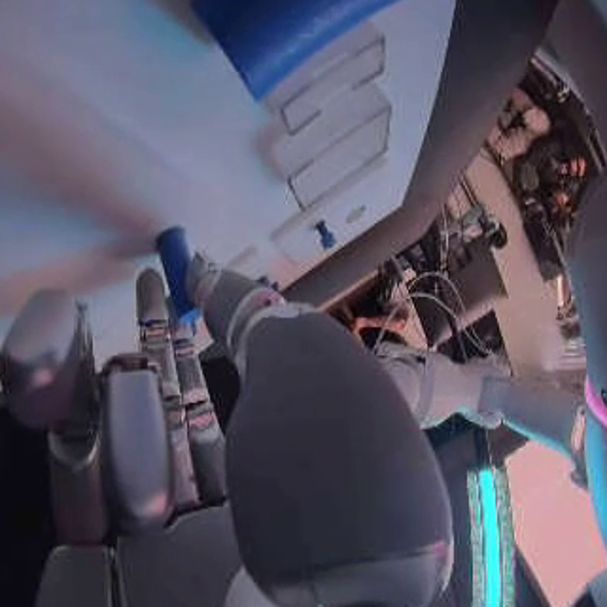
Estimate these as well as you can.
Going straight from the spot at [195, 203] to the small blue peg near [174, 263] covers 3.3cm.
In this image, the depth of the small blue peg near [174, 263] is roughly 11.4cm.
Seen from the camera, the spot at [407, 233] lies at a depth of 56.0cm.
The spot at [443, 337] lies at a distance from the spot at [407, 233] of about 108.7cm.
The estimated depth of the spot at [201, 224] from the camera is 14.7cm.
